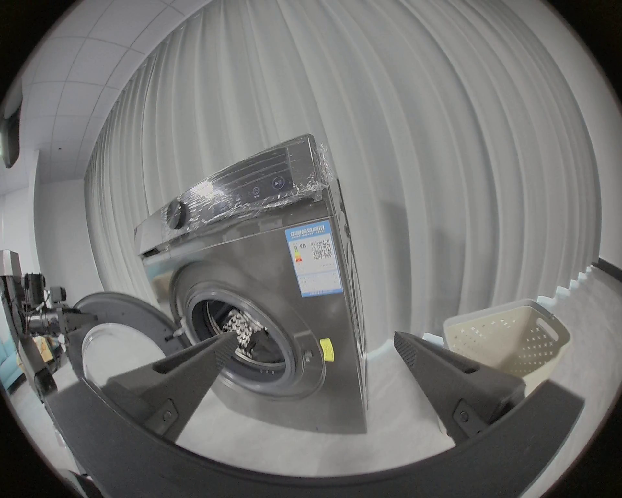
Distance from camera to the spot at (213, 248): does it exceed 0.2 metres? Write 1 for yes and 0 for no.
1

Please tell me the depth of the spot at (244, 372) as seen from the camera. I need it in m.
~0.432 metres

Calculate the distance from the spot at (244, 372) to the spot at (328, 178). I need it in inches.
~22.9 inches

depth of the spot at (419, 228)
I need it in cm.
~59.1 centimetres

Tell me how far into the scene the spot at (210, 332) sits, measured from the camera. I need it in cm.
~46.1 centimetres

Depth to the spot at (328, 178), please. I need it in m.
~0.232 metres

